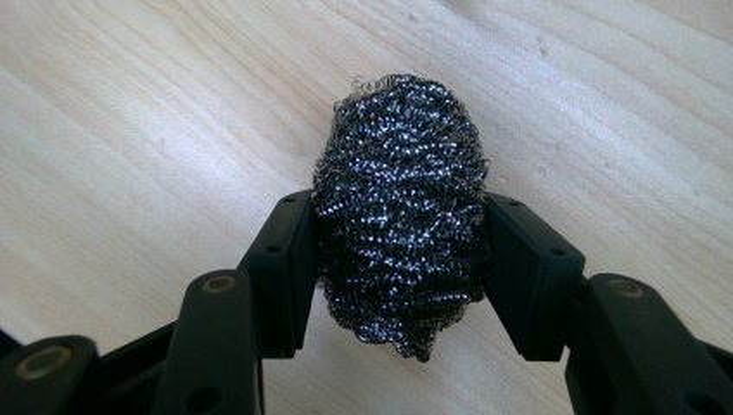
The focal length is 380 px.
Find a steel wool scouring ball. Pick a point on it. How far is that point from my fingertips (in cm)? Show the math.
Where the fingertips would meet: pixel (395, 229), depth ≈ 11.2 cm
Steel wool scouring ball: pixel (400, 166), depth ≈ 7.9 cm
Forward = object depth - fingertip depth = 7.9 - 11.2 = -3.3 cm
Right of the fingertips ≈ -0.2 cm
Down from the fingertips ≈ -1.5 cm
Distance = sqrt(forward^2 + right^2 + down^2) = sqrt((-3.3)^2 + (-0.2)^2 + (-1.5)^2) = 3.6 cm
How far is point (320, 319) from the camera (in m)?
0.145
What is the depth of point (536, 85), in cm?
13.2
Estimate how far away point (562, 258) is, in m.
0.069
